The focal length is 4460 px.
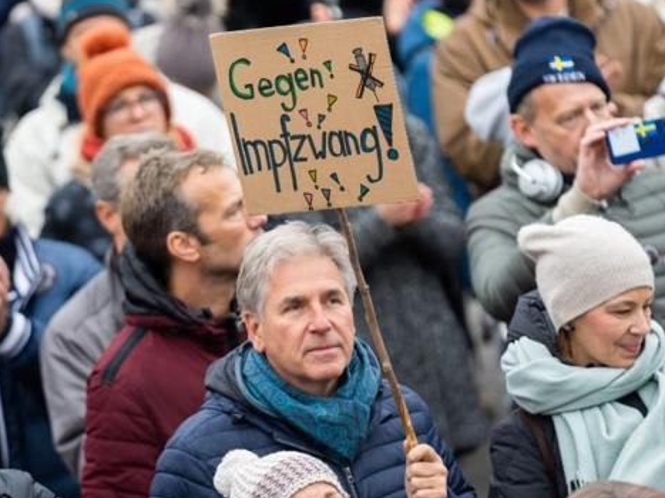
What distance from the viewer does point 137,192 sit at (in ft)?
47.7

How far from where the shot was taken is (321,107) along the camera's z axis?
1234 cm

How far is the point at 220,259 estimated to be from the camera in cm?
1437

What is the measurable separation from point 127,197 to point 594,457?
115 inches

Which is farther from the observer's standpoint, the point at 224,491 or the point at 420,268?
the point at 420,268

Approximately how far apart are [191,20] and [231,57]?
28.9 feet

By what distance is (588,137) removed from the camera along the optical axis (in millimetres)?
14434

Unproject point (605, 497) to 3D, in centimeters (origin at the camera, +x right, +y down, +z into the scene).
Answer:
(66, 60, 1083)

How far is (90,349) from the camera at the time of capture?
15348 mm

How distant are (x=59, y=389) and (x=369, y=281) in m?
1.60

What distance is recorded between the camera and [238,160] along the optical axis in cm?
1252

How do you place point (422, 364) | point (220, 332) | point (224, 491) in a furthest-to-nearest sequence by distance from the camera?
1. point (422, 364)
2. point (220, 332)
3. point (224, 491)

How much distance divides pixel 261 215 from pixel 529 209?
1788mm

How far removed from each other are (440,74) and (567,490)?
6.82 meters

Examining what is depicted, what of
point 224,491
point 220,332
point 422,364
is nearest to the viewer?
point 224,491

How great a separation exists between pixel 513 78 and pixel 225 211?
1664mm

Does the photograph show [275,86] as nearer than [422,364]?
Yes

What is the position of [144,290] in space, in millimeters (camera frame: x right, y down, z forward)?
(-596, 133, 14152)

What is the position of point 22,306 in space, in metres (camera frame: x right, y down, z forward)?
(-1.16, 0.22, 16.73)

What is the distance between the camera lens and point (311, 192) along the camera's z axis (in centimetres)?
1242

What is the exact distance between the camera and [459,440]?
1690 cm

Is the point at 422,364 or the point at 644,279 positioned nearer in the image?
the point at 644,279

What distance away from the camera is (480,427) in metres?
17.0
